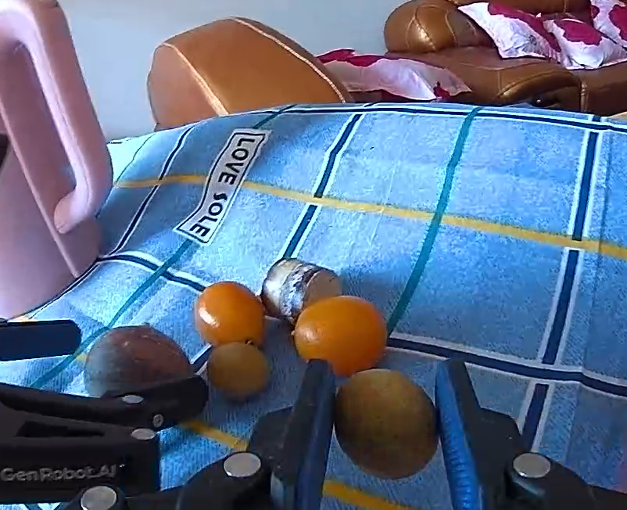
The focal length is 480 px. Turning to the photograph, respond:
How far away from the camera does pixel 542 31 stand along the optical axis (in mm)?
1872

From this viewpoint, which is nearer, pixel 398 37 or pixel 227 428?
pixel 227 428

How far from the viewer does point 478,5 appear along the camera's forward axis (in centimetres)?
197.9

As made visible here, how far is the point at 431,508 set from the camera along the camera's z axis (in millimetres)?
148

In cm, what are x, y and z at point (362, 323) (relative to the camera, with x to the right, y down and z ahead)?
(2.0, 2.9, 20.1)

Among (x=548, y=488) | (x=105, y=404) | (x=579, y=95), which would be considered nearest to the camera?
(x=548, y=488)

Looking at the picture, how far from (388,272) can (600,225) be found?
117 millimetres

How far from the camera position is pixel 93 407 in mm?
142

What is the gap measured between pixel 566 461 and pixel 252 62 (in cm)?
107.0

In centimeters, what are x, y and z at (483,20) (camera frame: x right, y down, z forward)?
(75.6, -108.8, 192.9)

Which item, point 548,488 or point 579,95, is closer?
point 548,488

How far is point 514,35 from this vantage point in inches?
71.70

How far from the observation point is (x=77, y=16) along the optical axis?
69.15 inches

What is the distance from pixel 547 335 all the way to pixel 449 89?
1.375 m

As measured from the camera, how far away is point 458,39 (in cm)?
201.9

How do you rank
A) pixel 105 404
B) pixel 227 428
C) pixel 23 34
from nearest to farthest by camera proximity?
pixel 105 404
pixel 227 428
pixel 23 34

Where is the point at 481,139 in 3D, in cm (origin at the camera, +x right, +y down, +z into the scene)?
(9.9, -6.9, 26.8)

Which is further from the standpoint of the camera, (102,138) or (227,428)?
(102,138)

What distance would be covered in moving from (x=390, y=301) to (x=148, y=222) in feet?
0.691

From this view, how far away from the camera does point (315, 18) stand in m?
2.171

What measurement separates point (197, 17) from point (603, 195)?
2157 millimetres

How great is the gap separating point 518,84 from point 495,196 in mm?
1663

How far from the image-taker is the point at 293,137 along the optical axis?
33.1 cm
